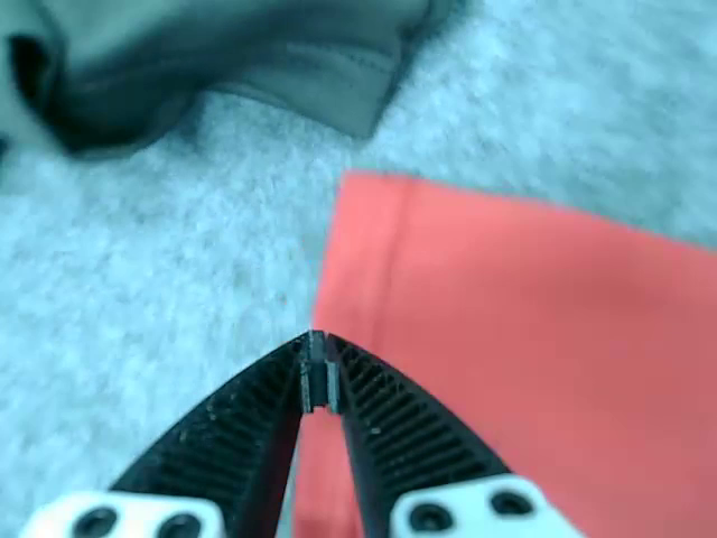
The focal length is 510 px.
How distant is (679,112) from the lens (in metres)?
0.130

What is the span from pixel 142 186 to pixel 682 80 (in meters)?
0.139

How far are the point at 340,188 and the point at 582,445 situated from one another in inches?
3.64

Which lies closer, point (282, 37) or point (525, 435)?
point (282, 37)

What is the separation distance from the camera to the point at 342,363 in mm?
111

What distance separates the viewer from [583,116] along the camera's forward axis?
0.424 feet

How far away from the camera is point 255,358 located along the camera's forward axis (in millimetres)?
137

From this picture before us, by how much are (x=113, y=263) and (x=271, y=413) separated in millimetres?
65

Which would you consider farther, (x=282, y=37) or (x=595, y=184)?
(x=595, y=184)

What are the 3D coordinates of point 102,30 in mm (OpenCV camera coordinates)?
(-42, -40, 89)

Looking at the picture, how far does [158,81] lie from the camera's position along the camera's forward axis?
104mm

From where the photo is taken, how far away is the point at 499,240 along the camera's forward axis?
132mm

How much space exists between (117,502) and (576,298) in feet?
0.371

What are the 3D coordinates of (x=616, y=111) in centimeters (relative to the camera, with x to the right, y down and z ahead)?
(6.8, -3.8, 12.9)

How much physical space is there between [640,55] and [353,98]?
73 mm

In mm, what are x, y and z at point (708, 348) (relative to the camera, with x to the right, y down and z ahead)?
(94, 22, 133)

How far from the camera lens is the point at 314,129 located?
128mm

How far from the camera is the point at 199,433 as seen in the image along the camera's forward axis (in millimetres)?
90

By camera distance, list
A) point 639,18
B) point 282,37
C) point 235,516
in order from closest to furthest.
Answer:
point 235,516, point 282,37, point 639,18

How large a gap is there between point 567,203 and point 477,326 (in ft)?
0.130

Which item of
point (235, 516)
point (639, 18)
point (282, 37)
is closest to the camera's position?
point (235, 516)

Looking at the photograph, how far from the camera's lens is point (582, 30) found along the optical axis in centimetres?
12.6

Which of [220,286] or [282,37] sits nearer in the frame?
[282,37]
